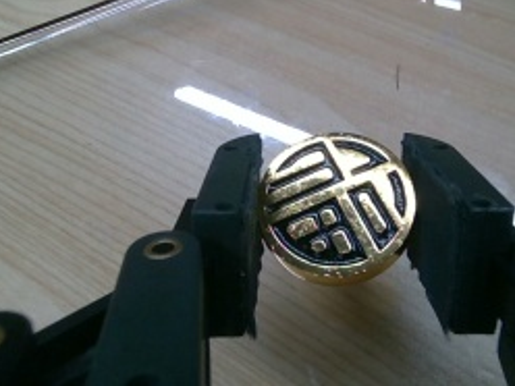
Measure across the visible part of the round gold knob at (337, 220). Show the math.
Physical size ≈ 3.0 cm
Edge pixels: (337, 133), (337, 283)
Size in pixels = 283 - 133 = 150 px
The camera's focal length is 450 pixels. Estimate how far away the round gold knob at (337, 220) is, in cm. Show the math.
Depth = focal length * physical size / size in pixels = 450 * 3.0 / 150 = 9.0 cm
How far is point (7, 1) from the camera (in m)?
0.20
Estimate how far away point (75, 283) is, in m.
0.13
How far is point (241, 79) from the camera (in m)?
0.17
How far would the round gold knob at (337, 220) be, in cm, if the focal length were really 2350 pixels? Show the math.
Depth = focal length * physical size / size in pixels = 2350 * 3.0 / 150 = 47.0 cm
